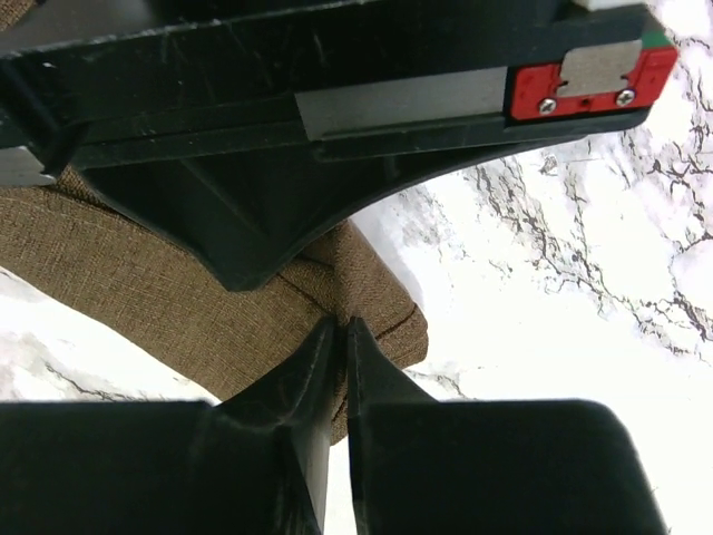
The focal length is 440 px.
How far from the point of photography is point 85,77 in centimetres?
5.6

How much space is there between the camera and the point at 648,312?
0.629 ft

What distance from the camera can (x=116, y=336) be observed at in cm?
17.8

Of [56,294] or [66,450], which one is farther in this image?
[56,294]

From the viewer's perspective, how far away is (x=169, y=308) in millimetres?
154

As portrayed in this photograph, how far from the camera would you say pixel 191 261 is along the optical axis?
0.148 meters

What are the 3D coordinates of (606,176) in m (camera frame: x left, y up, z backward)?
(-0.094, 0.036, -0.166)

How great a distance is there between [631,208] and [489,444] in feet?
0.572

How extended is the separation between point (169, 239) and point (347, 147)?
0.230ft

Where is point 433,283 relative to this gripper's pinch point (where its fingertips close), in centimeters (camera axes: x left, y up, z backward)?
(-3.6, 1.4, -2.9)

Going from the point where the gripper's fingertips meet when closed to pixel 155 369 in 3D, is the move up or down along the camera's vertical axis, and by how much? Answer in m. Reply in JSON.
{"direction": "down", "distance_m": 0.023}

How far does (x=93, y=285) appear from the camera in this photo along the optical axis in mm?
148

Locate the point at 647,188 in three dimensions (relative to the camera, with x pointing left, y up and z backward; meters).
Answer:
(-0.112, 0.032, -0.169)

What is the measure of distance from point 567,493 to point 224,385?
0.533ft

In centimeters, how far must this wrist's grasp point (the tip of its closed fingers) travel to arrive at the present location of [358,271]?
2.0

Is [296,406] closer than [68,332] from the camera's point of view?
Yes

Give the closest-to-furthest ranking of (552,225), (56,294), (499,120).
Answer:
(499,120) < (56,294) < (552,225)

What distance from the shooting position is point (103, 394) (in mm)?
188

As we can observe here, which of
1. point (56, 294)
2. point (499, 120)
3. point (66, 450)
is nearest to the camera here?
point (66, 450)

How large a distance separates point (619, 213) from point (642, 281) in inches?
1.38

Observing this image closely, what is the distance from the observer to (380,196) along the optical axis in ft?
0.319

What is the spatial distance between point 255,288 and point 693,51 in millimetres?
172

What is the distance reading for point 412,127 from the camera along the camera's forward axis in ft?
0.206

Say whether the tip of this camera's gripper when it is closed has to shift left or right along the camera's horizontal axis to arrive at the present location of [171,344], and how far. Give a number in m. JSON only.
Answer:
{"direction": "left", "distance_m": 0.065}

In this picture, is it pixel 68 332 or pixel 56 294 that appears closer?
pixel 56 294

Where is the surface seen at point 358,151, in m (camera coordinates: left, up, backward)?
(0.000, 0.018, -0.067)

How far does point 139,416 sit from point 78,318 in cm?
17.0
